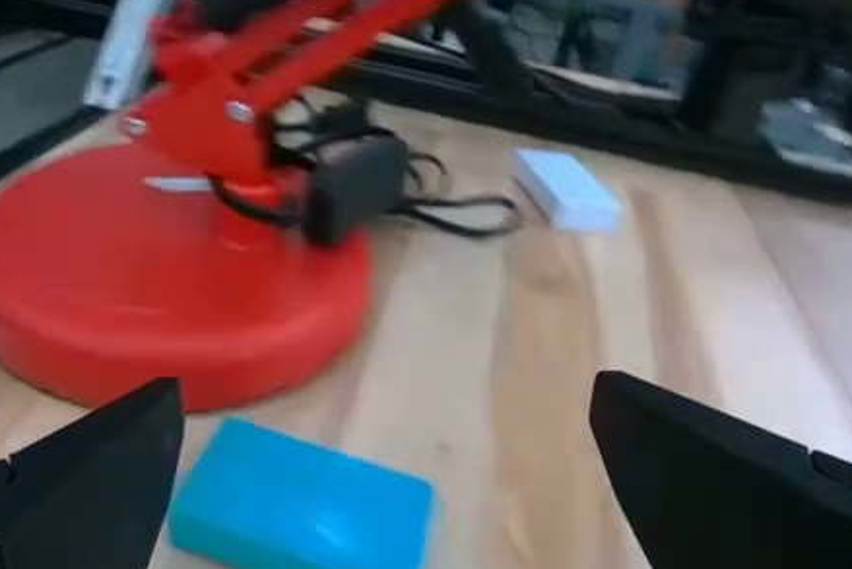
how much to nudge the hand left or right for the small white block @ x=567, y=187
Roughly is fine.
4 in right.

